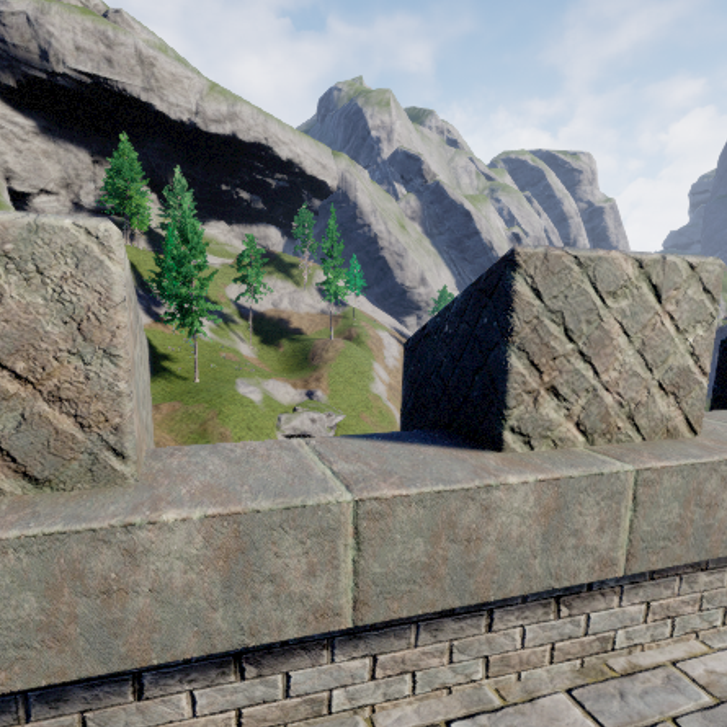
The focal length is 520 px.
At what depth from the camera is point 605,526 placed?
91.6 inches

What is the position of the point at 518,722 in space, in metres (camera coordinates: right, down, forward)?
(0.67, 1.55, 2.13)

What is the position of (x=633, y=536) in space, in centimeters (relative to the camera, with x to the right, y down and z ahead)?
(126, 82, 239)

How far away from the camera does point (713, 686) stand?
2389mm

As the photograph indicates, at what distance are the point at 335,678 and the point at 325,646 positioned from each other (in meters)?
0.17

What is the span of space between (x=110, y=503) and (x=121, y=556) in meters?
0.22

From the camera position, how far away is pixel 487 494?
82.6 inches

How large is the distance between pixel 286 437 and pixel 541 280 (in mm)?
45948

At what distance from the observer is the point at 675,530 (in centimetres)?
248

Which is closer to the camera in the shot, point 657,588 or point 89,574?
point 89,574

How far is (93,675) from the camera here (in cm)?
166

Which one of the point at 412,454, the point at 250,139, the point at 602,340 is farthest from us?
the point at 250,139

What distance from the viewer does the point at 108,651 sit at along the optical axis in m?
1.67

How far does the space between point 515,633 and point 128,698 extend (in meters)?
1.67

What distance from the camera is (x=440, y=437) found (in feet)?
9.32

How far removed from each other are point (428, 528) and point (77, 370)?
1444 millimetres

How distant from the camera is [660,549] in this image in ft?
8.08

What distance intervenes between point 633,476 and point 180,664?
2069 millimetres

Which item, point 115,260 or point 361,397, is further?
point 361,397

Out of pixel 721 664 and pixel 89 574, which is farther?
pixel 721 664

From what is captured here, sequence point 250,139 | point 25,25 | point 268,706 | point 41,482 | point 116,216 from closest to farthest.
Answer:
point 41,482, point 268,706, point 25,25, point 116,216, point 250,139

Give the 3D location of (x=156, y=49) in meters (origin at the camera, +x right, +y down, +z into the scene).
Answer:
(-25.48, -38.13, 67.48)

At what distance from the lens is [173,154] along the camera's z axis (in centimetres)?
7231
